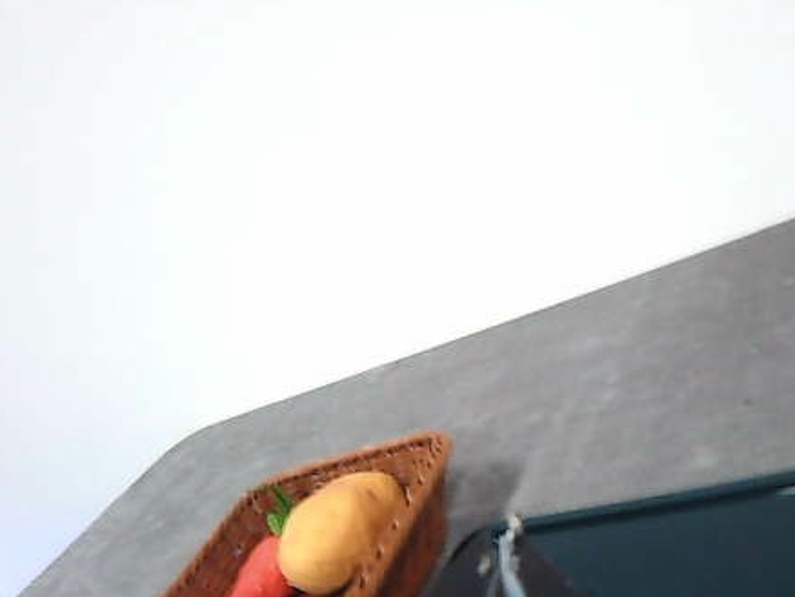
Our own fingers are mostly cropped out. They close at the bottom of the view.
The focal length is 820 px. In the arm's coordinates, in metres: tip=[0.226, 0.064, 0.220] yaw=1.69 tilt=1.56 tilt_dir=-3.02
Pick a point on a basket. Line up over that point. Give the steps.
Basket: at (381, 583)
Spot straight below the gripper: below the picture
Gap right in the picture ≈ -0.135 m
Gap up in the picture ≈ 0.270 m
Picture right, in the arm's axes = (cos(yaw), sin(yaw)) = (cos(1.69), sin(1.69)) = (-0.119, 0.993)
Picture up, in the arm's axes = (-sin(yaw), cos(yaw)) = (-0.993, -0.119)
Move = gap right · picture right + gap up · picture up = -0.135 · (-0.119, 0.993) + 0.270 · (-0.993, -0.119) = (-0.252, -0.166) m
Target = tip + move = (0.226, 0.064) + (-0.252, -0.166) = (-0.026, -0.102) m
Length of the move = √((-0.252)² + (-0.166)²) = 0.302 m
Lined up already (within 0.02 m)? 0.302 ≥ 0.02, so no
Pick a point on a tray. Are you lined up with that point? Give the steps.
Tray: at (759, 583)
Spot straight below the gripper: below the picture
Gap right in the picture ≈ 0.048 m
Gap up in the picture ≈ 0.218 m
Picture right, in the arm's axes = (cos(yaw), sin(yaw)) = (cos(1.69), sin(1.69)) = (-0.119, 0.993)
Picture up, in the arm's axes = (-sin(yaw), cos(yaw)) = (-0.993, -0.119)
Move = gap right · picture right + gap up · picture up = 0.048 · (-0.119, 0.993) + 0.218 · (-0.993, -0.119) = (-0.222, 0.022) m
Target = tip + move = (0.226, 0.064) + (-0.222, 0.022) = (0.004, 0.086) m
Length of the move = √((-0.222)² + 0.022²) = 0.223 m
Lined up (within 0.02 m)? 0.223 ≥ 0.02, so no
